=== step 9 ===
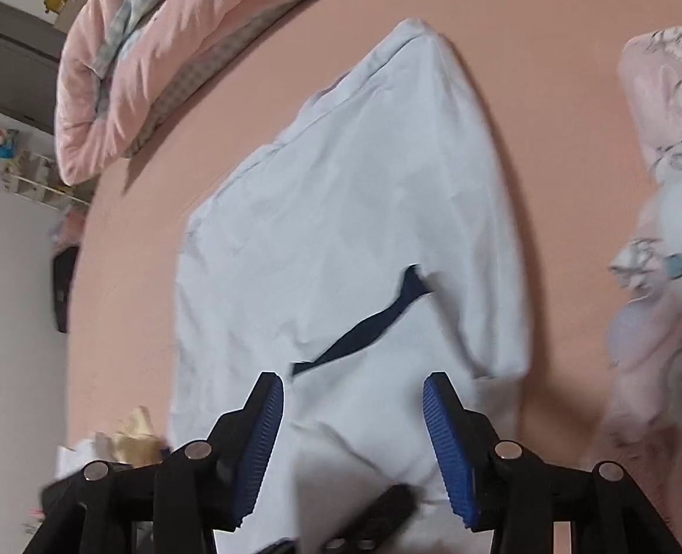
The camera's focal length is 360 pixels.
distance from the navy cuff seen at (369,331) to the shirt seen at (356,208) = 0.094 m
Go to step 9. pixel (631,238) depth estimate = 0.147 m
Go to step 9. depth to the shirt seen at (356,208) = 0.257 m
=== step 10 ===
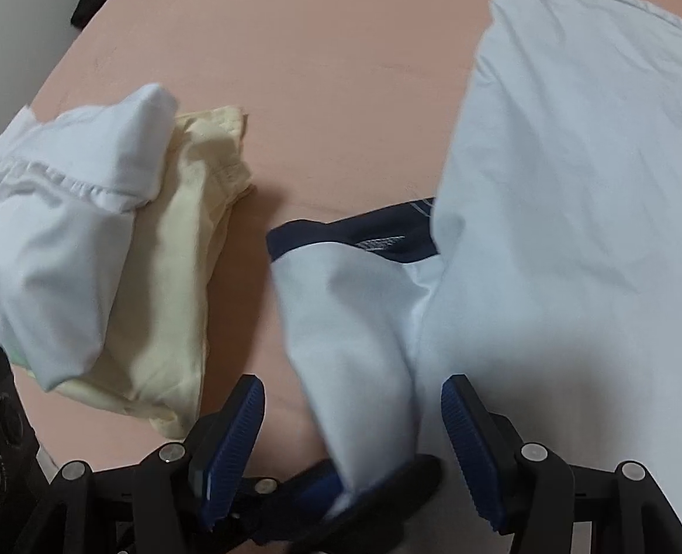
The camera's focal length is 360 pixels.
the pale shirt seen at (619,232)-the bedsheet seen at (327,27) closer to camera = the pale shirt
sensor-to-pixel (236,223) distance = 0.217 m
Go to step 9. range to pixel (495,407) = 0.155 m
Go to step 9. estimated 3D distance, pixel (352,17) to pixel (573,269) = 0.413 m
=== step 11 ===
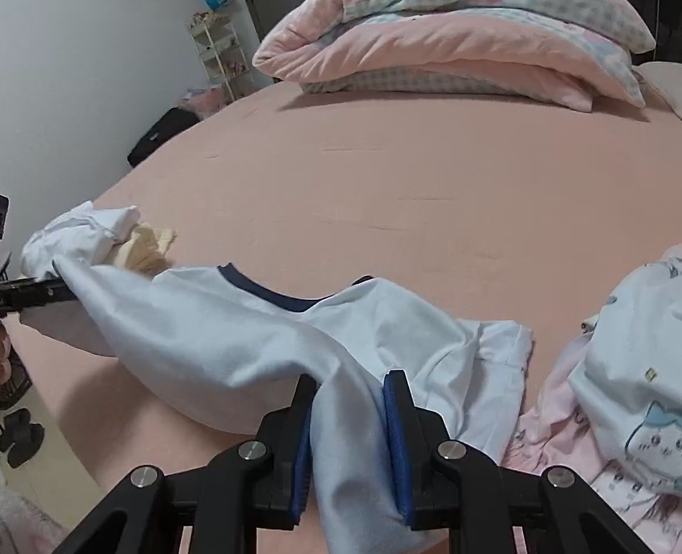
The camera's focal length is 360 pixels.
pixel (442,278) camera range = 0.294 m
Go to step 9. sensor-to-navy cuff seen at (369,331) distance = 0.211 m
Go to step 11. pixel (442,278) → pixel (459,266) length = 0.021 m
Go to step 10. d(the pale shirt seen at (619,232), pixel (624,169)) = 0.043 m
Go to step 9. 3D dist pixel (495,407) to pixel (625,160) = 0.163 m
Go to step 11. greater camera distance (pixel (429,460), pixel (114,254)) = pixel (114,254)
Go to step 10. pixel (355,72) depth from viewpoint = 0.225 m
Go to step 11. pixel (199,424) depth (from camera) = 0.247 m
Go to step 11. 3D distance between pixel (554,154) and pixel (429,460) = 0.472 m
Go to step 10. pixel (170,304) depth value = 0.147 m
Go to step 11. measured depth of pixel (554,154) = 0.402 m
